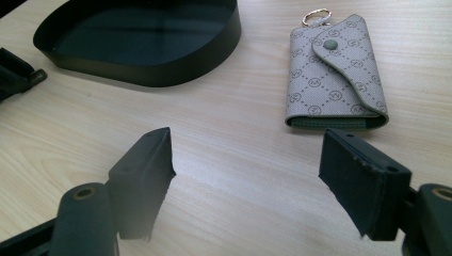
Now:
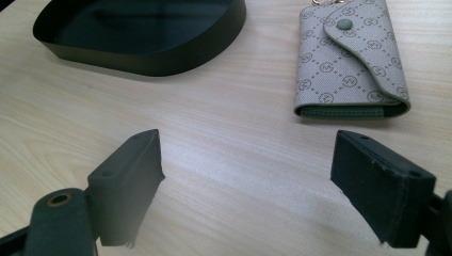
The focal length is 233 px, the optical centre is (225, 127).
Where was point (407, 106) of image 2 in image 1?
[386, 118]
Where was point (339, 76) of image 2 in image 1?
[326, 90]
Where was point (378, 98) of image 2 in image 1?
[361, 111]
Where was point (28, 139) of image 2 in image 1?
[23, 145]
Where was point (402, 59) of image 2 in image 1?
[382, 77]
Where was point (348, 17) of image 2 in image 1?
[333, 38]
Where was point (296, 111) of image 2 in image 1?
[287, 122]
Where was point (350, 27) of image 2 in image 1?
[335, 47]
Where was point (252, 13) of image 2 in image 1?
[246, 31]
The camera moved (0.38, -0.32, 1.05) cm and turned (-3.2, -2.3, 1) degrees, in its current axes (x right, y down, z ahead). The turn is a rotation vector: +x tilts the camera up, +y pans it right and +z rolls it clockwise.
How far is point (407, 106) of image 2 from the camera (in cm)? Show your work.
Same point in image 1: (386, 118)
Lens distortion: small
Without the rotation = (386, 118) rotated by (3.2, 2.3, -1) degrees = (401, 101)
Parallax in x = 401 - 407 = -6 px, too small to triangulate
Estimated depth ≈ 13.2 cm
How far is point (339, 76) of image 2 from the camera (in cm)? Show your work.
Same point in image 1: (326, 90)
Lens distortion: small
Without the rotation = (326, 90) rotated by (3.2, 2.3, -1) degrees = (338, 74)
Parallax in y = 74 - 76 = -2 px, too small to triangulate
Estimated depth ≈ 15.0 cm
